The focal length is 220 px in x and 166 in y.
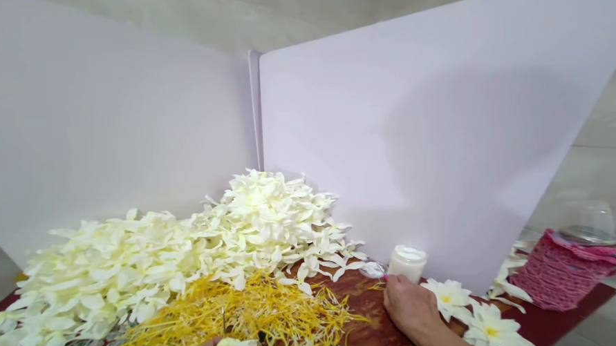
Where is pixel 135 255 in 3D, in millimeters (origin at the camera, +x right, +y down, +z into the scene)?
(-296, 188, 367)

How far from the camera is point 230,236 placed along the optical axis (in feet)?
1.451

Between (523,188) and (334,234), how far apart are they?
378mm

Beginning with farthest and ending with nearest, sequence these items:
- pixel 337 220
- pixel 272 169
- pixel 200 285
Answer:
1. pixel 272 169
2. pixel 337 220
3. pixel 200 285

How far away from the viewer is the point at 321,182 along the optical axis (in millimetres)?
544

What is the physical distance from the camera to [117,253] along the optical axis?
362mm

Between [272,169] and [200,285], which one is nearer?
[200,285]

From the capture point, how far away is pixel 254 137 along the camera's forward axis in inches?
25.37

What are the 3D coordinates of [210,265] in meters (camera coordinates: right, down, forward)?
(-0.185, 0.233, 0.392)

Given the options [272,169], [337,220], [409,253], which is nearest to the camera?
[409,253]

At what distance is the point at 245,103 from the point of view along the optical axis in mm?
628

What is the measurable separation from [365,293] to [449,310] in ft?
0.465

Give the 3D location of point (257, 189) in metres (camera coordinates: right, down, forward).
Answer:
(-0.106, 0.048, 0.467)

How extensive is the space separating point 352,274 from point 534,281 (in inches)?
13.09

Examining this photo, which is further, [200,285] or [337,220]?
[337,220]

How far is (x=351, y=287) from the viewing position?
39.1 cm

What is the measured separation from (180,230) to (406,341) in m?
0.471

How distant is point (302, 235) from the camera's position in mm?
461

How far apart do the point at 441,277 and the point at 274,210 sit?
38.4 centimetres

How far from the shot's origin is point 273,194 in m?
0.445

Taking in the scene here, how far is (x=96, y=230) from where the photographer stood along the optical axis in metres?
0.389

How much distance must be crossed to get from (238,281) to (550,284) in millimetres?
542
